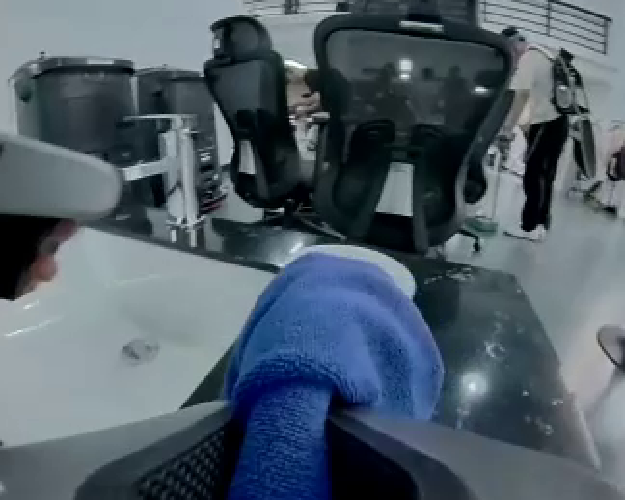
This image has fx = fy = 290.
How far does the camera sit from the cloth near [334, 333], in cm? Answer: Around 10 cm.
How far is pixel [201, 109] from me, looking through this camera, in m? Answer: Around 1.89 m.
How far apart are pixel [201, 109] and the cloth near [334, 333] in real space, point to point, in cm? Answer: Around 222 cm.
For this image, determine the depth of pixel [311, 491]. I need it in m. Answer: Around 0.07 m.
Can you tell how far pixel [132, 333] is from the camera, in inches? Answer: Around 16 in.
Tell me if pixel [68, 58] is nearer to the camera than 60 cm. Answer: No.
